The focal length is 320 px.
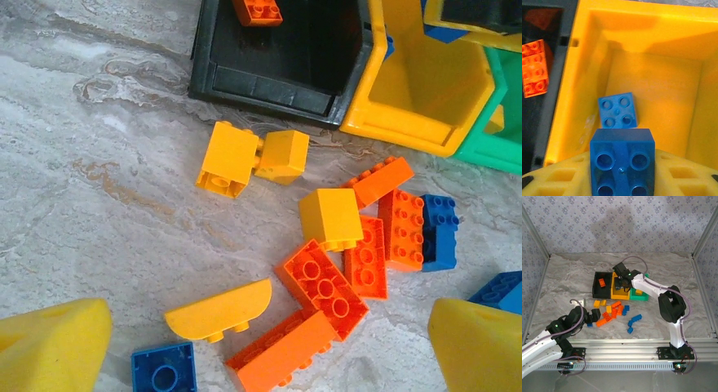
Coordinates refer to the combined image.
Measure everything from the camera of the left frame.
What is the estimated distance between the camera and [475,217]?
322 millimetres

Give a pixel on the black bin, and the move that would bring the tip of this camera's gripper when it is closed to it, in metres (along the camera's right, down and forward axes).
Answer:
(269,86), offset (0.002, -0.114, 0.139)

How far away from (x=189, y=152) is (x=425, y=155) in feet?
0.779

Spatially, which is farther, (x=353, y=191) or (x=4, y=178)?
(x=353, y=191)

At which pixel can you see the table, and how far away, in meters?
(98, 188), 0.207 meters

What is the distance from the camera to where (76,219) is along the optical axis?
19.7 cm

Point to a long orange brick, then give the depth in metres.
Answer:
(281,355), 0.185 metres

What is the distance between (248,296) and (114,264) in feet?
0.282

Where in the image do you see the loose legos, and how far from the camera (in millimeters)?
[359,237], 227 millimeters

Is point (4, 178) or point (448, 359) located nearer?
point (448, 359)

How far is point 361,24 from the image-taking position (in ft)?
0.749

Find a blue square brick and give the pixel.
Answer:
(167, 371)

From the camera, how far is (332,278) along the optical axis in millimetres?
225

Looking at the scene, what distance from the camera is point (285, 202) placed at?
251 millimetres

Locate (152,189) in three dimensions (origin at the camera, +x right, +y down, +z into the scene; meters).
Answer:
(-0.077, -0.005, 0.219)

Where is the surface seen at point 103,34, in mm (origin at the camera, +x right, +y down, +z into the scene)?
(-124, -124, 243)

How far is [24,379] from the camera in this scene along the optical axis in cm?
6.3

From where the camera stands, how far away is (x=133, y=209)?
0.691 feet

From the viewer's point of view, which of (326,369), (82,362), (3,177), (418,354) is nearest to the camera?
(82,362)

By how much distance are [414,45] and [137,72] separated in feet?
0.953

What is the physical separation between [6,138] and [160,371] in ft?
0.559

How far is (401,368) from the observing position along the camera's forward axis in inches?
9.48
